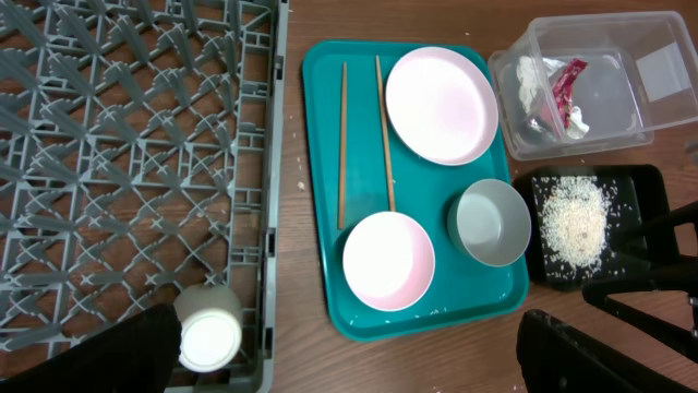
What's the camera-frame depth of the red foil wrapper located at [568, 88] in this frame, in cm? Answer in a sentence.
That's 55.5 centimetres.
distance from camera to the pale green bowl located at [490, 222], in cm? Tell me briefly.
Approximately 52.9 centimetres.
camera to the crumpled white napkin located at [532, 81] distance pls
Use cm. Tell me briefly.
Maybe 50.0 centimetres.
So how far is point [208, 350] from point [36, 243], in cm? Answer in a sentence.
I'd say 22.5 centimetres.
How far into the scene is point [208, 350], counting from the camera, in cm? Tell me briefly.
About 31.2 centimetres from the camera.
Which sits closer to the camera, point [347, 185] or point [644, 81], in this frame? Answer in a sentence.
Point [347, 185] is closer.
